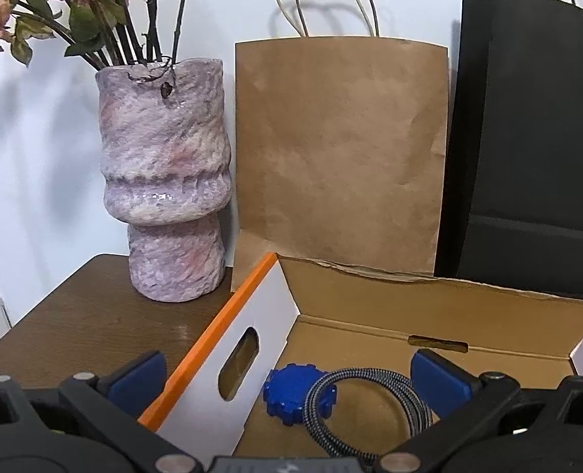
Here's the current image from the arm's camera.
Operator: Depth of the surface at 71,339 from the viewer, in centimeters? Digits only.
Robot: 32.3
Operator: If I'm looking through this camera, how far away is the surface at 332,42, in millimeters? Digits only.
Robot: 321
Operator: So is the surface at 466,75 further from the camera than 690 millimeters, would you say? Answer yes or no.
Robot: No
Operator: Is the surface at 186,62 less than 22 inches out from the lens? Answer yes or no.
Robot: Yes
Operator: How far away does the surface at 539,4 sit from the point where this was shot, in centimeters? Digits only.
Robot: 22.2
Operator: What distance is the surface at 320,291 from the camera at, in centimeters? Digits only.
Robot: 35.2
